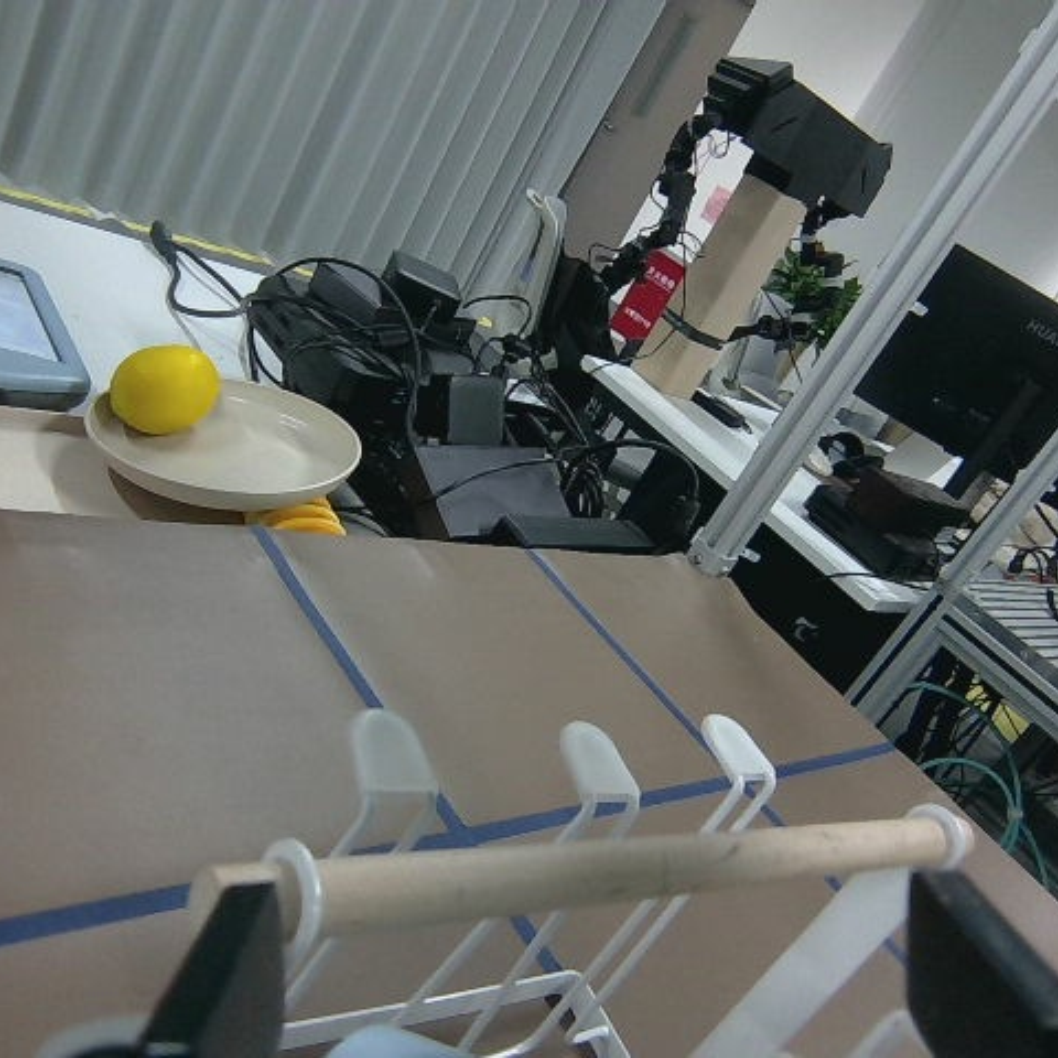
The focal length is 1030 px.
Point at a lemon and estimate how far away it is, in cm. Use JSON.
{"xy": [166, 386], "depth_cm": 75.0}
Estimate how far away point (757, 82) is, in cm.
157.4
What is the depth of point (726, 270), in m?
1.790
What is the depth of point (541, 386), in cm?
100.4
